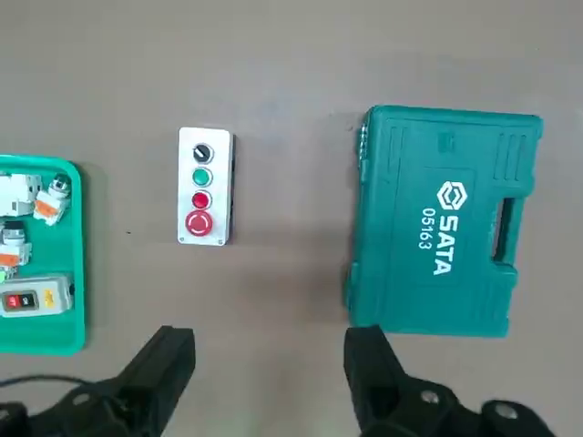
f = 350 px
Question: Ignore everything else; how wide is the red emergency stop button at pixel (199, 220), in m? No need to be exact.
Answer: approximately 0.04m

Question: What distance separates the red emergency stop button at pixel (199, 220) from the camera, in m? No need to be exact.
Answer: approximately 0.50m

